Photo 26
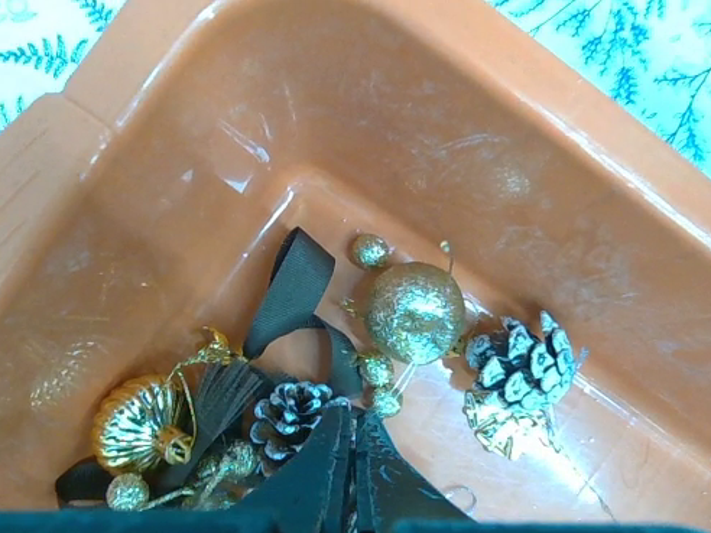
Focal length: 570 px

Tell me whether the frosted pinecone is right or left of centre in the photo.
right
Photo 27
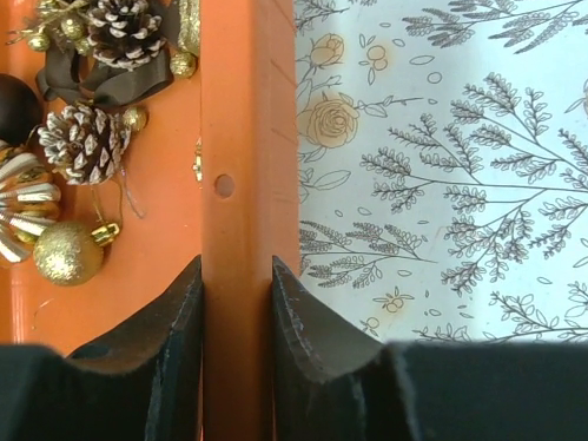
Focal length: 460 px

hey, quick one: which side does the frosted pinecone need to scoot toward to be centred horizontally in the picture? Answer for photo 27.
right
